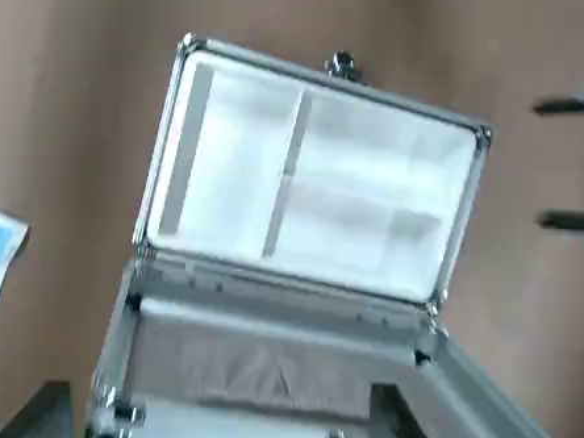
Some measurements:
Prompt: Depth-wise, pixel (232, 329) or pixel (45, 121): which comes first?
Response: pixel (232, 329)

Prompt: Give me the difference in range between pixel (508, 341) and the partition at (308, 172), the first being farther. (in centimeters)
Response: 16.4

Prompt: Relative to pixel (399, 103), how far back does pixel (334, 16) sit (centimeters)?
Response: 9.2

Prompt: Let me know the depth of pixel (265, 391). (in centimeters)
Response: 30.0

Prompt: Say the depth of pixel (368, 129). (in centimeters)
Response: 41.4

